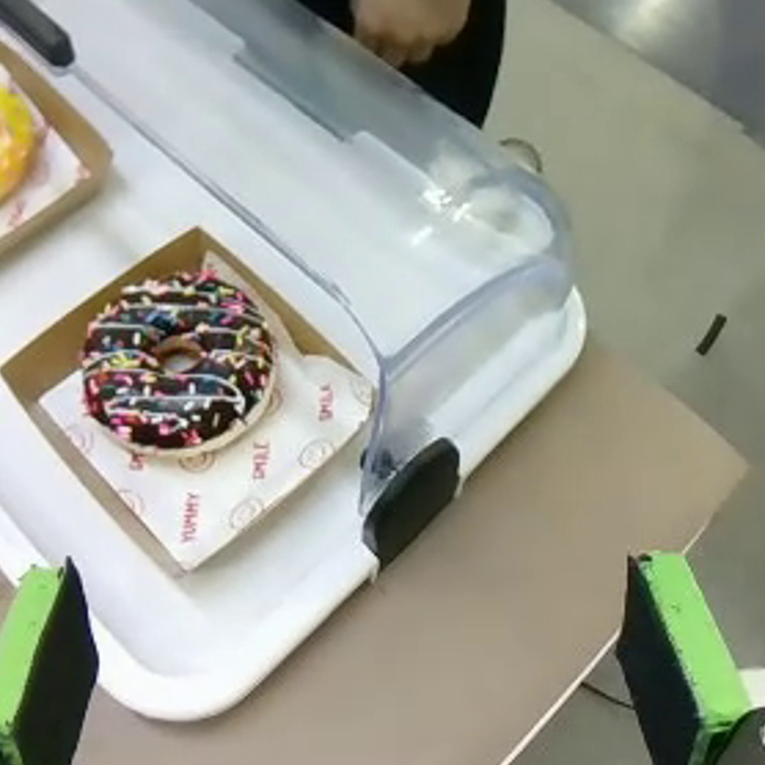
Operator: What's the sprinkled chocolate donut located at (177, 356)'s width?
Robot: 9.1 cm
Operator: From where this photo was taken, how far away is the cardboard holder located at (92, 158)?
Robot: 55.4 cm
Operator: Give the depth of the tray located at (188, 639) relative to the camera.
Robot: 41.9 cm
